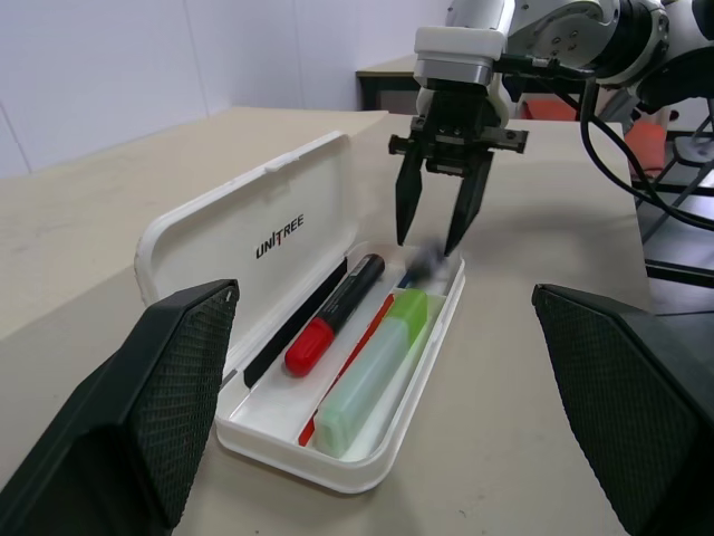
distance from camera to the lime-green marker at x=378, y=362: 22 cm
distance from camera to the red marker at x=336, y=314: 27 cm
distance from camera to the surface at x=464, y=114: 28 cm
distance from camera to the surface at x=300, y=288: 29 cm
